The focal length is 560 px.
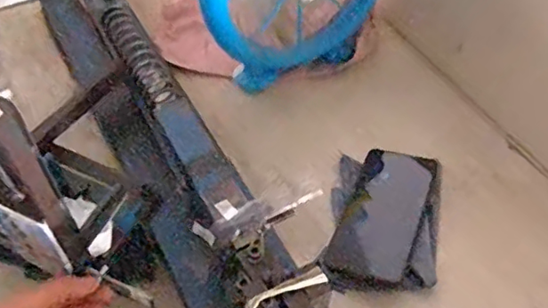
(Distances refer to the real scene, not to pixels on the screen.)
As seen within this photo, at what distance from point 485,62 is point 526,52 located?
0.057m

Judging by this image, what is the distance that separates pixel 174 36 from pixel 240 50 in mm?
156

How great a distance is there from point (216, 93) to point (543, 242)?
0.407m

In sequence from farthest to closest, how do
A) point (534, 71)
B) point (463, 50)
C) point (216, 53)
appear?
point (216, 53)
point (463, 50)
point (534, 71)

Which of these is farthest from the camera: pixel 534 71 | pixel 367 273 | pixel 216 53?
pixel 216 53

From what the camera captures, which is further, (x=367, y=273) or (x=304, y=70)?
(x=304, y=70)

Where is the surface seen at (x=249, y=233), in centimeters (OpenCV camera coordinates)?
(-1.7, 5.6, 39.5)

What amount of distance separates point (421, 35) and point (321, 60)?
0.134 meters

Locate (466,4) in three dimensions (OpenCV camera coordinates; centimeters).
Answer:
(23.0, -17.8, 67.0)

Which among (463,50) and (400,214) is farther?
(463,50)

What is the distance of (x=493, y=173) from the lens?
2.101 feet

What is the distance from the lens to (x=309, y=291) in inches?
14.26

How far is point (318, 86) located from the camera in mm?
717

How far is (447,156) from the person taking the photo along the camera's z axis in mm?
657

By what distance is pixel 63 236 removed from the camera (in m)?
0.435

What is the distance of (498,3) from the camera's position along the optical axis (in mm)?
634

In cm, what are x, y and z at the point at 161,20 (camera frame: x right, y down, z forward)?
(-15.0, -17.8, 75.1)

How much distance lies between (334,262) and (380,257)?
4.5cm

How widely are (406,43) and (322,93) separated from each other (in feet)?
0.447

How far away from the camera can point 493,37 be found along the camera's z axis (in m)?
0.655

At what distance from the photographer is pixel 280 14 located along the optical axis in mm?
705

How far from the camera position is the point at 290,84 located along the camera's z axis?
0.722m
